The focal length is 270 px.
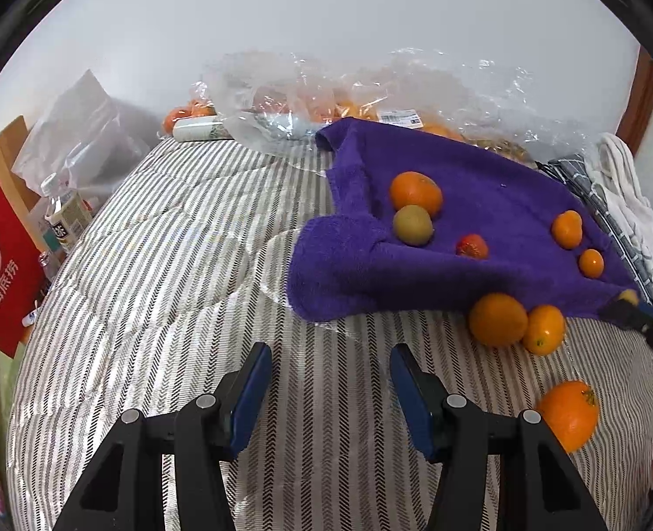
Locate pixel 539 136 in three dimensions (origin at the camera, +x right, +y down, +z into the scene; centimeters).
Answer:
(31.9, -20.2, 27.9)

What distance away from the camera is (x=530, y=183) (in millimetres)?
275

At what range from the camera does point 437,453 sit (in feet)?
0.193

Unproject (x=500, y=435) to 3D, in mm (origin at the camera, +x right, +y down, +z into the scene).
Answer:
(53, 51, 57)

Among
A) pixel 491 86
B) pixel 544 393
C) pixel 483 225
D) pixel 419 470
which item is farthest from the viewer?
pixel 491 86

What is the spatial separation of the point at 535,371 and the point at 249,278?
19.1 cm

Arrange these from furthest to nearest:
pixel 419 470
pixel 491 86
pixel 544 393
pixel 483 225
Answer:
pixel 491 86 → pixel 483 225 → pixel 544 393 → pixel 419 470

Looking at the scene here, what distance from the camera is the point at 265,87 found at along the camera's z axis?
0.882 feet

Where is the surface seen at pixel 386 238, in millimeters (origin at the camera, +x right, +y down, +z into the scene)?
(29, -13, 128)

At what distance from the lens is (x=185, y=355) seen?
0.118m

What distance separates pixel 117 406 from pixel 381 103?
39.9 cm

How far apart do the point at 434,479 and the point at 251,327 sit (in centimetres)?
11.9

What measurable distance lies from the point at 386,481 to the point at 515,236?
22.8 centimetres

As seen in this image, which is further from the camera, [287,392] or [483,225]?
[483,225]

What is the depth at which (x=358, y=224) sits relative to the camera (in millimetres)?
129

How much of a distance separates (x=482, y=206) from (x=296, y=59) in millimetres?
291

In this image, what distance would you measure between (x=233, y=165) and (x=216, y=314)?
0.550ft

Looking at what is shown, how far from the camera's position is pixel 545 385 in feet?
0.383

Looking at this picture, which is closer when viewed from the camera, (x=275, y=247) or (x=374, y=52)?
(x=275, y=247)

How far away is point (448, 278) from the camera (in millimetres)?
129

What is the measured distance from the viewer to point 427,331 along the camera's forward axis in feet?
0.462

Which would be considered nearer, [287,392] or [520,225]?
[287,392]

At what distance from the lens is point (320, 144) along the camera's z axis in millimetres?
263
